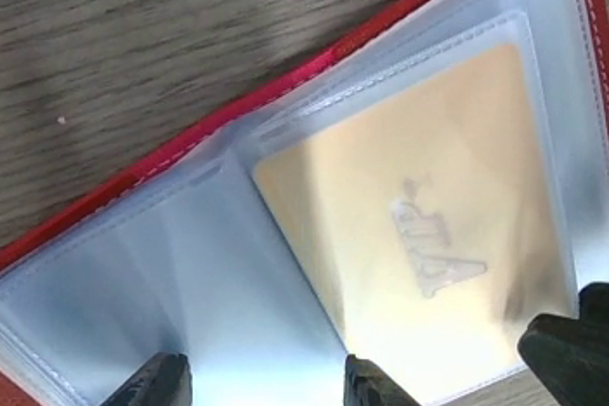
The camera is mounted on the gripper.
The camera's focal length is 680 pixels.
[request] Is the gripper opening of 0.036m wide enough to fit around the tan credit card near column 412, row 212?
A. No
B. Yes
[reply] A.
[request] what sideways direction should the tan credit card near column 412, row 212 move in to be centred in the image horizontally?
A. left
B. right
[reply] A.
